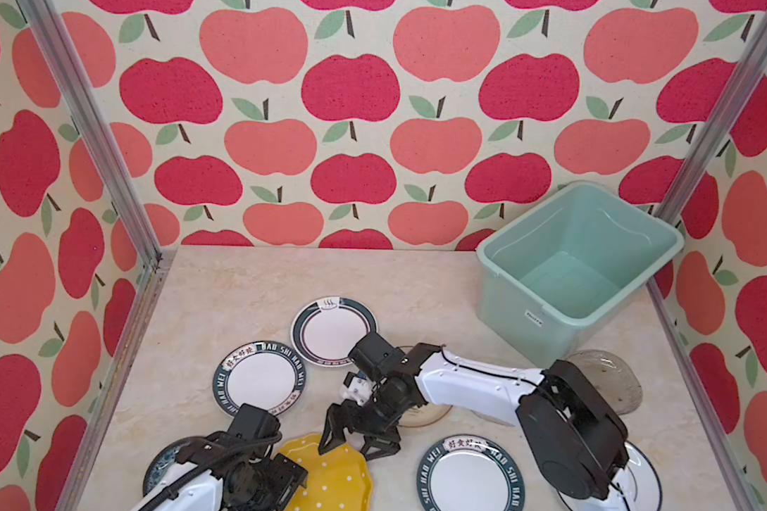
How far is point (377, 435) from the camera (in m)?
0.83
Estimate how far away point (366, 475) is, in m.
0.88
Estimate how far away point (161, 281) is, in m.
1.22
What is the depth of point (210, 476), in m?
0.59
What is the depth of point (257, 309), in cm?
113.5
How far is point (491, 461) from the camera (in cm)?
90.2
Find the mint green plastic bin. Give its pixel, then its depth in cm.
(541, 281), 119.2 cm
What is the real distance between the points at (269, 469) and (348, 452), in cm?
16.5
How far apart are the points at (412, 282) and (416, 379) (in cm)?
51.4
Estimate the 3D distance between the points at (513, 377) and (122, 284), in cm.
92.1
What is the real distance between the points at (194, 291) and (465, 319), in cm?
61.1
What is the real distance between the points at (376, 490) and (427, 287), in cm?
47.6
